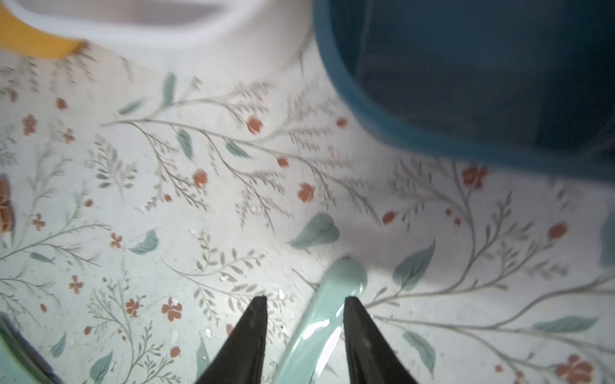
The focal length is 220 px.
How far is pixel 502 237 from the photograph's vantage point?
4.68 inches

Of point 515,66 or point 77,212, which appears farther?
point 77,212

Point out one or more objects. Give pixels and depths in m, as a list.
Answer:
- mint bar (321, 316): 0.137 m

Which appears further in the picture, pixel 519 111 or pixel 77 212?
pixel 77 212

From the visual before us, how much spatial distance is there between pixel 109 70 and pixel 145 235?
0.13m

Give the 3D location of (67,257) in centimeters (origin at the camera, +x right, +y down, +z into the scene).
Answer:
(-20.0, 5.4, 18.1)

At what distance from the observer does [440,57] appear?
12.2 centimetres

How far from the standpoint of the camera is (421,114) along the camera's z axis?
4.88 inches

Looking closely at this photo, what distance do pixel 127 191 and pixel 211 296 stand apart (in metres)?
0.10

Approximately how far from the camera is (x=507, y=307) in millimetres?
119

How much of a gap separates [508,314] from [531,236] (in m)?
0.04

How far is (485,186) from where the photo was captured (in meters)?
0.12

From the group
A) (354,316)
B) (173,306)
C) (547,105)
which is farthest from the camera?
(173,306)

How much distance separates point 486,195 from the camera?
0.12 m

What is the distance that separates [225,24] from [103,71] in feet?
0.54

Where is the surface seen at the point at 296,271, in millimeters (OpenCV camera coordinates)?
(-5, 51, 142)

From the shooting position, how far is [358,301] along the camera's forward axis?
8.9cm

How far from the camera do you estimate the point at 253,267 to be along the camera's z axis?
0.485 ft
